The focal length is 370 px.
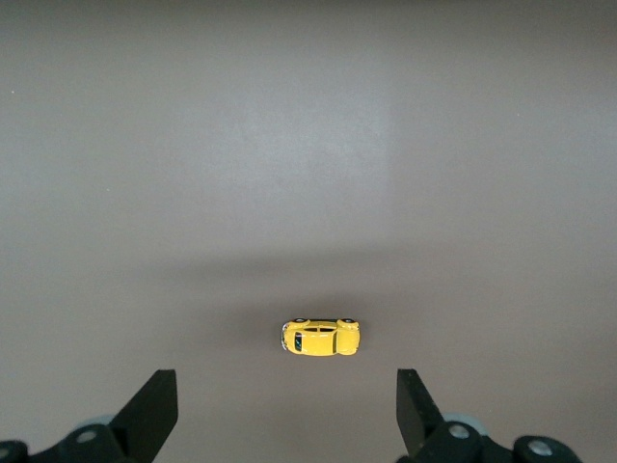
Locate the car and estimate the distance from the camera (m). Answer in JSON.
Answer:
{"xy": [320, 339], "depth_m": 0.498}

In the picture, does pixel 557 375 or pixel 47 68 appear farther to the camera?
pixel 557 375

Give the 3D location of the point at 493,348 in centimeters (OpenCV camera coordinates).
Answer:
(26.8, 16.7, 54.9)

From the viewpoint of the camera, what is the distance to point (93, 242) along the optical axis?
509 mm

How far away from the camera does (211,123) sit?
49.7cm

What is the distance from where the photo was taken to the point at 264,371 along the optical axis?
1.769 ft

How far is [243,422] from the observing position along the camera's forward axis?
0.55 meters

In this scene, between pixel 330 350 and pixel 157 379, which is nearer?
pixel 157 379

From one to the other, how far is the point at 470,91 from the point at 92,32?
506mm

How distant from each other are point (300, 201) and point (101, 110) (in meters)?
0.29

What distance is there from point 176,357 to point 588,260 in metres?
0.61

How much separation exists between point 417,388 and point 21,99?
23.34 inches

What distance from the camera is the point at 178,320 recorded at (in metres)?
0.53

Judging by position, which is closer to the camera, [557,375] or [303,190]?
[303,190]

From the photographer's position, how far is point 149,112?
19.38 inches

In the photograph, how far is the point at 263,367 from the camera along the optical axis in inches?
21.19

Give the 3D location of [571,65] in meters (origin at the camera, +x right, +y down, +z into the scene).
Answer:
(0.355, -0.233, 0.507)

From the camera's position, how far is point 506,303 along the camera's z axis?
54.2 centimetres
